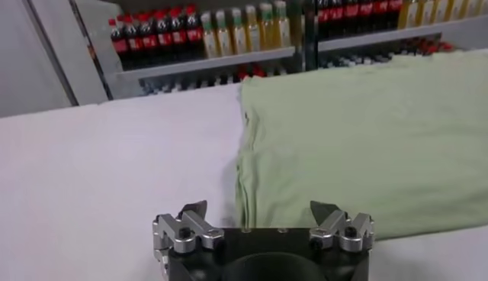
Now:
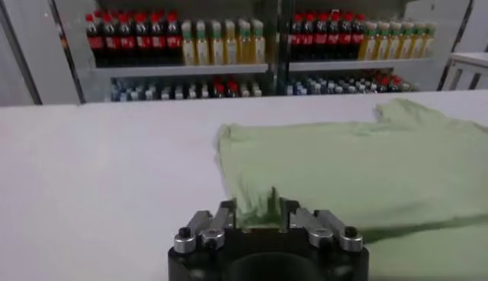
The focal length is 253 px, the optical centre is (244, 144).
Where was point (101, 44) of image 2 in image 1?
[125, 47]
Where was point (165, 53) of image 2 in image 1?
[187, 48]
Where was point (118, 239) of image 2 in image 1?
[126, 244]
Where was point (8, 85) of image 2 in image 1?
[52, 98]
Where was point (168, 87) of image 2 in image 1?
[193, 83]
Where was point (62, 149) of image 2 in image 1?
[79, 149]
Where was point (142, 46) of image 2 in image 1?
[164, 43]
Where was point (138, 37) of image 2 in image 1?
[159, 35]
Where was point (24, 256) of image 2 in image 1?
[27, 266]
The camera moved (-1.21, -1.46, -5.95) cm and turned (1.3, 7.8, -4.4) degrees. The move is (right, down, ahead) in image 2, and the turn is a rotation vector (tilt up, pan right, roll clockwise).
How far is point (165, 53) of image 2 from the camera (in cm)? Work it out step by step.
Same point in image 1: (187, 48)
Lens distortion: small
Corrected for the turn = (187, 48) rotated by (-1.3, -7.8, 4.4) degrees = (158, 45)
Parallax in y = 45 - 53 = -8 px, too small to triangulate
Depth by eye ≈ 124.2 cm
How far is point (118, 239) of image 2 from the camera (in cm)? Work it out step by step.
Same point in image 1: (126, 244)
Lens distortion: small
Corrected for the turn = (126, 244) rotated by (-1.3, -7.8, 4.4) degrees = (71, 247)
Parallax in x = 71 - 118 = -47 px
Pixels from centre = 71 - 244 = -173 px
Depth = (focal length · move right - pixels from centre · move ahead) / parallax = (253 · (-1.21) - (-173) · (-5.95)) / (-47) = (-306.13 - 1029.35) / (-47) = -1335.48 / (-47) = 28.4 cm
